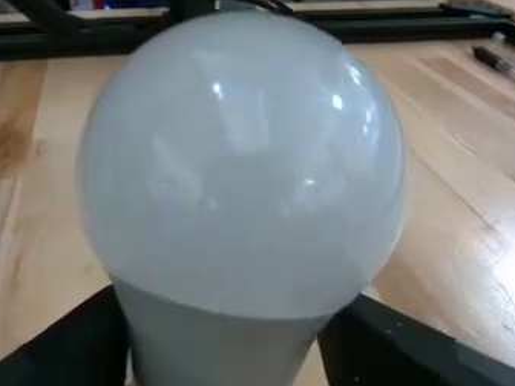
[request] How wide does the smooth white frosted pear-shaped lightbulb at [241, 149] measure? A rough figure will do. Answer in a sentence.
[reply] The smooth white frosted pear-shaped lightbulb at [241, 149] is roughly 43 mm across.
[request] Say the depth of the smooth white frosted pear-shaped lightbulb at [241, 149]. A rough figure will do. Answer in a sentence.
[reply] The camera sees the smooth white frosted pear-shaped lightbulb at [241, 149] at a depth of 61 mm.
